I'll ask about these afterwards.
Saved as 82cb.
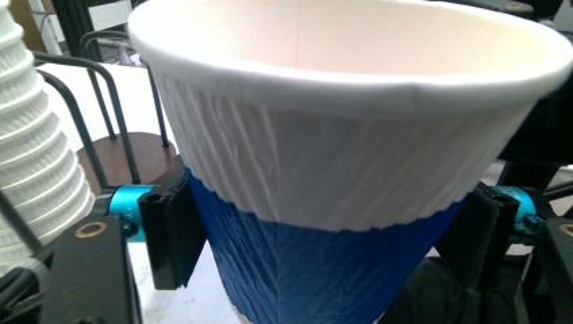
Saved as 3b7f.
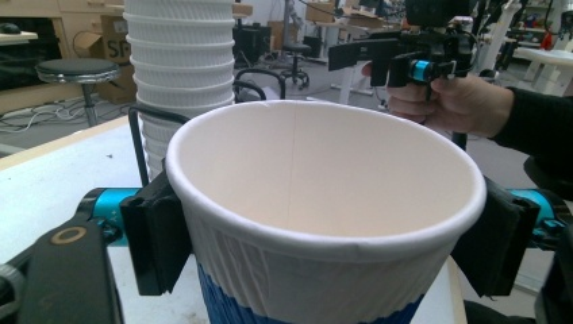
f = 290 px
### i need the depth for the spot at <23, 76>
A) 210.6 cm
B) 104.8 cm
A) 210.6 cm

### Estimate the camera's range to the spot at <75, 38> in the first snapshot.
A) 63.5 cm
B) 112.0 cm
B) 112.0 cm

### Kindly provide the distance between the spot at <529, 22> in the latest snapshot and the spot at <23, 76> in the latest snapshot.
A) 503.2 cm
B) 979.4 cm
A) 503.2 cm

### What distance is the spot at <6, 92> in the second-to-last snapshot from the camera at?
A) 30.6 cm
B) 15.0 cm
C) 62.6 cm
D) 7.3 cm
B) 15.0 cm

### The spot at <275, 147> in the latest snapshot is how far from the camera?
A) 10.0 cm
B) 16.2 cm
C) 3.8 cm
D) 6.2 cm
A) 10.0 cm

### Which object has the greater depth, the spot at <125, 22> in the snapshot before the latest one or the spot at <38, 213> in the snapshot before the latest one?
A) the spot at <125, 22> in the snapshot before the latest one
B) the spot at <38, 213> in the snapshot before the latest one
A) the spot at <125, 22> in the snapshot before the latest one

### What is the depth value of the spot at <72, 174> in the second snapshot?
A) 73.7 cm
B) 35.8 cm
B) 35.8 cm

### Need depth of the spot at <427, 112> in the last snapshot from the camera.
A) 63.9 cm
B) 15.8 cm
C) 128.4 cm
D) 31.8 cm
D) 31.8 cm

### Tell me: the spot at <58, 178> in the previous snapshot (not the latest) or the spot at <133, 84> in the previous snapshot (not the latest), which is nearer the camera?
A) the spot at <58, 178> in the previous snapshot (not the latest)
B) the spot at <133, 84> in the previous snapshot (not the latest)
A) the spot at <58, 178> in the previous snapshot (not the latest)

